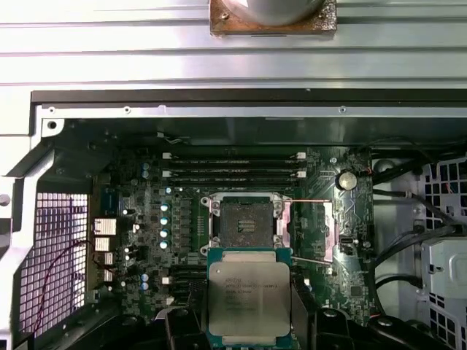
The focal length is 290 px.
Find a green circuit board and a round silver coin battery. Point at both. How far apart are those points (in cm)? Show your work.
Green circuit board: at (132, 241), depth ≈ 32.8 cm
Round silver coin battery: at (344, 180), depth ≈ 32.2 cm
Gap in the image plane ≈ 24.9 cm
Depth gap = 32.8 − 32.2 = 0.6 cm
Total distance = √(gap in the image plane² + depth gap²) = √(24.9² + 0.6²) = 24.9 cm
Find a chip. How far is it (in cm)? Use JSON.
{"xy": [249, 297], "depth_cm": 15.1}
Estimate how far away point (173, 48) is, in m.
0.36
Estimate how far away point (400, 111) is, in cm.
18.1
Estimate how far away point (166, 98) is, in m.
0.18
